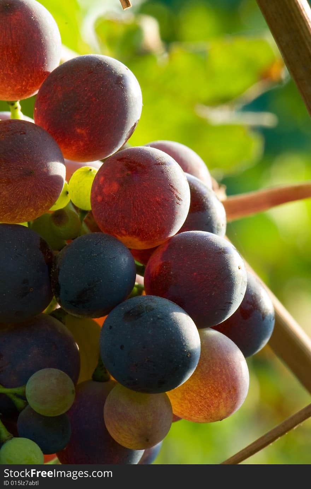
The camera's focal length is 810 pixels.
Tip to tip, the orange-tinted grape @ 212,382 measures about 1.5 cm.
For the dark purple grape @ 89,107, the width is 1.7 cm.
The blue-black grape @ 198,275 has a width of 1.6 cm.
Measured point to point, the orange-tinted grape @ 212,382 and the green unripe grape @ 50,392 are 2.7 cm apart.
